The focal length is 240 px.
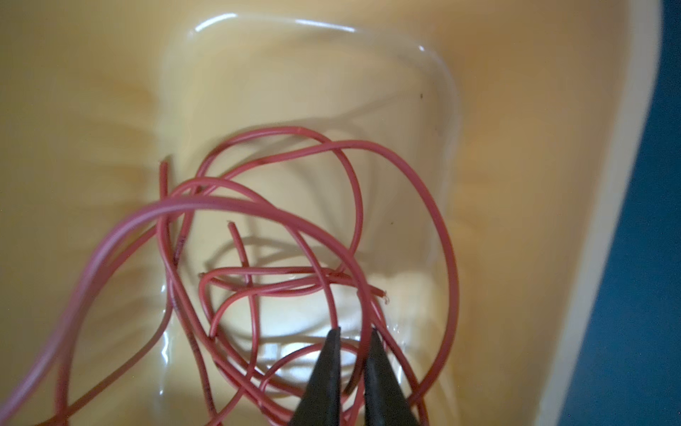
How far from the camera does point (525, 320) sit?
6.2cm

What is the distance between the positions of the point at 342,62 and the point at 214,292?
121 mm

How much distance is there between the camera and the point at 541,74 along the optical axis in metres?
0.063

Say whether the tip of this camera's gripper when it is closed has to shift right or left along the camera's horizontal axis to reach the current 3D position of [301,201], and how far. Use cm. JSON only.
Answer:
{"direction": "left", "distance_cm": 2.3}

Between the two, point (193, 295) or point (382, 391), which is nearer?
point (382, 391)

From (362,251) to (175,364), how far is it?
117 millimetres

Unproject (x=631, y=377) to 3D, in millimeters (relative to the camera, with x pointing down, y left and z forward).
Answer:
(81, -139, 119)

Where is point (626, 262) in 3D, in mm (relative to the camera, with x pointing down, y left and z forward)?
(25, -129, 112)

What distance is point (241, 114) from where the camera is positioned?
109mm

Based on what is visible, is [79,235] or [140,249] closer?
[79,235]

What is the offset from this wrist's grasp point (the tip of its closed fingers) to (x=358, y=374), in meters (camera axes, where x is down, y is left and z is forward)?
(0.016, -0.004, 0.006)

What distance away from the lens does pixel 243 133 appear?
0.109 meters

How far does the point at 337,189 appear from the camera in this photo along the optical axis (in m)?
0.112

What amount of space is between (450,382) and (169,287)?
0.137 metres

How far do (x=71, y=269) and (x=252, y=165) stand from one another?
74 millimetres

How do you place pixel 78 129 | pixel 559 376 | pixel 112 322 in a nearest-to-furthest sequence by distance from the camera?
pixel 559 376, pixel 78 129, pixel 112 322

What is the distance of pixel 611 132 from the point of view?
4.8 cm

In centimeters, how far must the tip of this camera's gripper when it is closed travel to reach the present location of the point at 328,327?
3.0

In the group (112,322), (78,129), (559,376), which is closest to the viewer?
(559,376)

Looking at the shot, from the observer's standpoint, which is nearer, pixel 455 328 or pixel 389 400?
pixel 389 400

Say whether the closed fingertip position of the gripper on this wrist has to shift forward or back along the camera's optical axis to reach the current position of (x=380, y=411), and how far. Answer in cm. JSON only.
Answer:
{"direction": "back", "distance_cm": 3.4}

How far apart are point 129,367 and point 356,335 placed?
0.111 metres

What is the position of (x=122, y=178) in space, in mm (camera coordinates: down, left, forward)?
(-11, 97, 101)

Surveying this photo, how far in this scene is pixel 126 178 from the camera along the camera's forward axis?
4.00 inches

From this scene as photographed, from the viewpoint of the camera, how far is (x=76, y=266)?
90 mm

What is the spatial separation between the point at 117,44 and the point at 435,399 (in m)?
0.180

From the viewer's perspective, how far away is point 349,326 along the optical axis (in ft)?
0.394
